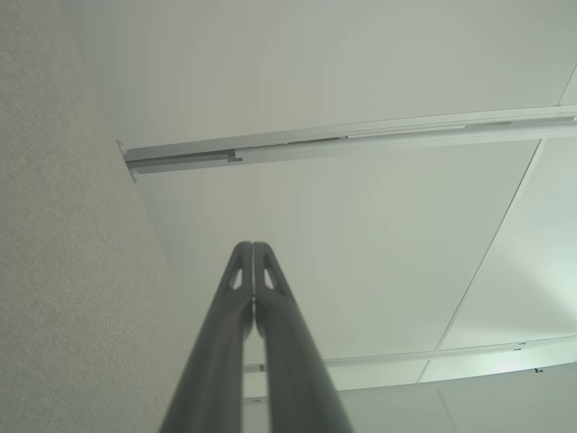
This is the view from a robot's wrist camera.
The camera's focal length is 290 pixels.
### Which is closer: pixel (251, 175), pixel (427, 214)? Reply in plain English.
Pixel (251, 175) is nearer.

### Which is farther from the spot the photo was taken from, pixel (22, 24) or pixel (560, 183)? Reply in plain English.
It's pixel (560, 183).

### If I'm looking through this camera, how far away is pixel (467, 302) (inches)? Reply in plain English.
About 41.7 in.

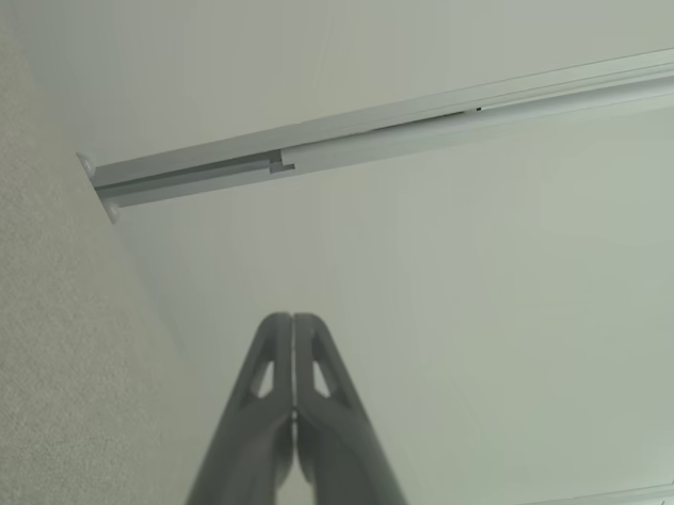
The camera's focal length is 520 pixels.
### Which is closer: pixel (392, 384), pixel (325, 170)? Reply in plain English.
Pixel (325, 170) is nearer.

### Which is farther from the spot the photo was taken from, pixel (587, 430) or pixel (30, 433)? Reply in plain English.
It's pixel (587, 430).

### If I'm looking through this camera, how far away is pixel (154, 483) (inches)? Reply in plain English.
About 14.2 in.

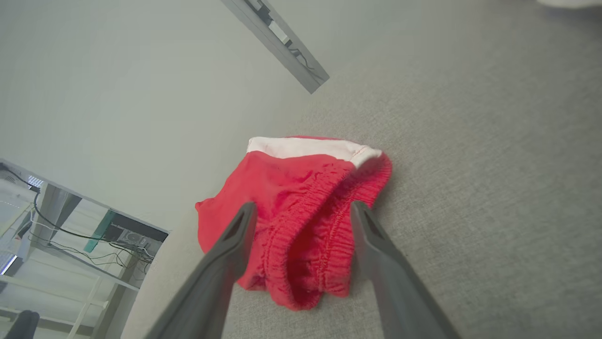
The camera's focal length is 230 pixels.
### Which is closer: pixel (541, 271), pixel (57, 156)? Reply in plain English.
Pixel (541, 271) is nearer.

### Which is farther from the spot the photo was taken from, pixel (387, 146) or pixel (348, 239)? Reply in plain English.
It's pixel (387, 146).

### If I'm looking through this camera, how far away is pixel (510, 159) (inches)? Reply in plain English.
About 4.6 in.

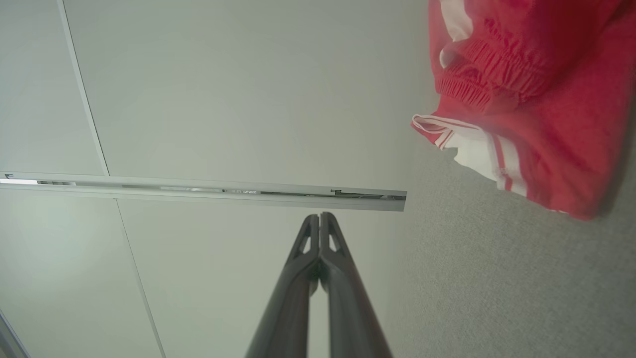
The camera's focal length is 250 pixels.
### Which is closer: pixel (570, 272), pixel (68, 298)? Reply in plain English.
Pixel (570, 272) is nearer.

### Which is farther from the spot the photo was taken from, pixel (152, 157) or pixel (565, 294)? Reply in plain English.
It's pixel (152, 157).

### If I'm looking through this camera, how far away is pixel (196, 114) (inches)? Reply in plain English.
About 28.6 in.

